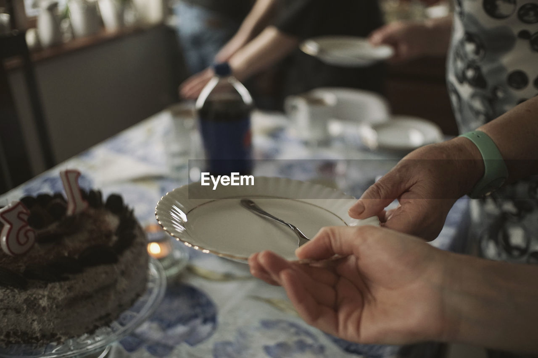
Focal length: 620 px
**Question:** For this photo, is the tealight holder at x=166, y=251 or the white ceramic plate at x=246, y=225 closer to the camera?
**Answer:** The white ceramic plate.

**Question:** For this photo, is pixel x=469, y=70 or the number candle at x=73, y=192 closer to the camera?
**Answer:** The number candle at x=73, y=192.

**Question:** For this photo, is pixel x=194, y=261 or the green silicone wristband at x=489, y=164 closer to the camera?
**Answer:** The green silicone wristband at x=489, y=164.

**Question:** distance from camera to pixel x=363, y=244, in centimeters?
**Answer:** About 49.6 cm.

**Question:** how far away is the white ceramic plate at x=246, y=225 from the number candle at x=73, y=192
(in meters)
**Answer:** About 0.179 m.

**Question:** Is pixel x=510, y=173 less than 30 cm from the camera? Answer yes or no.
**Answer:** No.

